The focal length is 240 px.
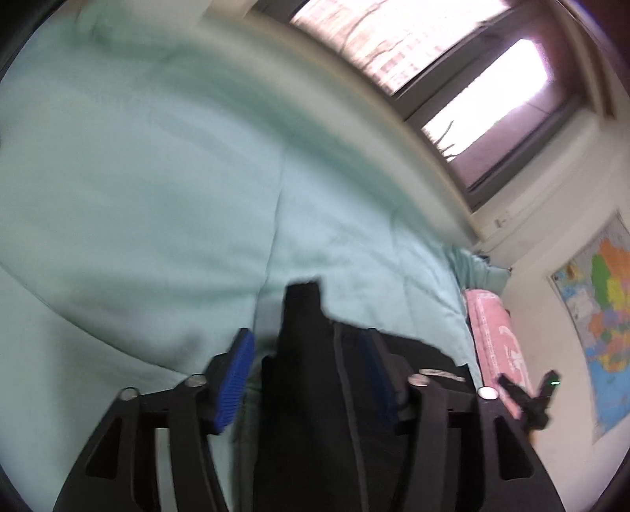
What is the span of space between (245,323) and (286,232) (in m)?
0.14

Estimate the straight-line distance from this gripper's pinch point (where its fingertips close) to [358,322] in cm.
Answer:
19.4

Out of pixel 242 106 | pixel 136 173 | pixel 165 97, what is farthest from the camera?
pixel 242 106

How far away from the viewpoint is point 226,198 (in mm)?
253

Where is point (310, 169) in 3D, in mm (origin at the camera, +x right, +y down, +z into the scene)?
(-1, -199, 457)

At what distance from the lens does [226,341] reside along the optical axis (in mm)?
175

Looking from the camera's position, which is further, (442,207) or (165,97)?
(442,207)

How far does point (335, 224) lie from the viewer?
1.340 ft

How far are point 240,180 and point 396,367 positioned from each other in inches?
11.02

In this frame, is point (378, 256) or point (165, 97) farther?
point (378, 256)

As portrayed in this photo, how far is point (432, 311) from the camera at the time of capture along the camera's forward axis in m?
0.56

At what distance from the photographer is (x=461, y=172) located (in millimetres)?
855

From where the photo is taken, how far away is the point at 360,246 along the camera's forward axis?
0.43 metres

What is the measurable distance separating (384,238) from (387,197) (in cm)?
21.1

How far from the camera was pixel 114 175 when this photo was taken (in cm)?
15.8

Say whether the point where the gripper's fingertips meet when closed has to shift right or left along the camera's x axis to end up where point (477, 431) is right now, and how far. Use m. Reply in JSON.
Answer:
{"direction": "right", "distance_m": 0.051}

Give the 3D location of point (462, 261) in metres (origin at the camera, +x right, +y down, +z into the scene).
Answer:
(0.600, -0.029, 0.839)

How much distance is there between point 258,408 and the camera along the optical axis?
16.1cm

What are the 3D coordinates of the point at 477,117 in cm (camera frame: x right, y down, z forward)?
(64.4, -59.1, 64.4)

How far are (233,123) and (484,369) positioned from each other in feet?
3.17

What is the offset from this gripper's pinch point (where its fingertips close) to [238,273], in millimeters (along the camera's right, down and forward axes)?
(-67, -30, 86)

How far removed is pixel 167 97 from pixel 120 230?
26.6 cm

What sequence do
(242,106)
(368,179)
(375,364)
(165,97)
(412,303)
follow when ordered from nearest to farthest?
1. (375,364)
2. (165,97)
3. (242,106)
4. (412,303)
5. (368,179)

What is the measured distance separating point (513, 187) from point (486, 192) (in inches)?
6.43

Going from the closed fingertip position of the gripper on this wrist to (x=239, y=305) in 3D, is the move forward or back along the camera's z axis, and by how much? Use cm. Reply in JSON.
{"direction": "forward", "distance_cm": 7.1}

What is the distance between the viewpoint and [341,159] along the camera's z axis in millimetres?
573

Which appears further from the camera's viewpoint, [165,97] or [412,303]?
[412,303]
